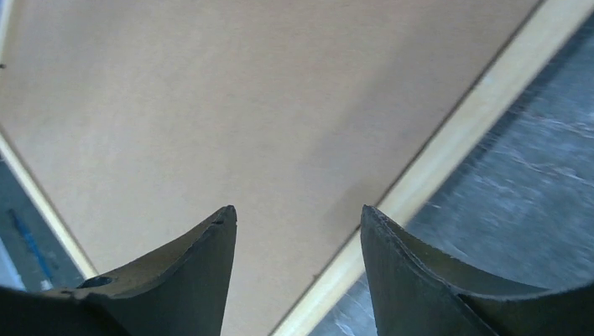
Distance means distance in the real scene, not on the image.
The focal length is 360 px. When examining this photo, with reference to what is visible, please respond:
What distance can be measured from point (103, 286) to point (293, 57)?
157 mm

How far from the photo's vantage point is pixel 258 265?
0.218m

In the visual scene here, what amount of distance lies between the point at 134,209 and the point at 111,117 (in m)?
0.076

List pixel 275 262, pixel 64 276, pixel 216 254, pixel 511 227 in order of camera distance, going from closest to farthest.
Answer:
pixel 216 254 → pixel 511 227 → pixel 275 262 → pixel 64 276

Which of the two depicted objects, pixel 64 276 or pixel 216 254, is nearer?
pixel 216 254

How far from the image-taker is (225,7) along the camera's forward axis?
220 millimetres

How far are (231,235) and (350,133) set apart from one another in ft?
0.267

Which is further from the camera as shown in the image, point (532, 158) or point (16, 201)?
point (16, 201)

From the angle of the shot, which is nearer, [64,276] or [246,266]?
[246,266]

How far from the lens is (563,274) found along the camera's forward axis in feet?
0.501

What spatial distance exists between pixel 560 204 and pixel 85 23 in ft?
1.139

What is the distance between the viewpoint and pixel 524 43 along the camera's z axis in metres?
0.144

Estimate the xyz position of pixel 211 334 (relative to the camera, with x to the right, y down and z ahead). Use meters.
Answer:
(-0.026, 0.050, 0.109)

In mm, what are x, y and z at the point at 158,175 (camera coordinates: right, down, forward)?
(-100, 5, 261)

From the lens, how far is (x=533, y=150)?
15.5cm

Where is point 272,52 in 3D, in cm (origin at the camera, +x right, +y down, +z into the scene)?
(-1.4, -6.5, 20.4)

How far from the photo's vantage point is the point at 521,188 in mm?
158

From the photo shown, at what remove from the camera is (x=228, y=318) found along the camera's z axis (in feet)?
0.769

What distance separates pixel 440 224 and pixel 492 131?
51mm

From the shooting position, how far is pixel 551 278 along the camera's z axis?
6.10 inches

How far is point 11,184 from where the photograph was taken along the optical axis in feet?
1.314

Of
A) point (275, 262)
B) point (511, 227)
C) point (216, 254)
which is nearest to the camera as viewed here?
point (216, 254)

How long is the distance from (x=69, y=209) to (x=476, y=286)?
1.173 feet
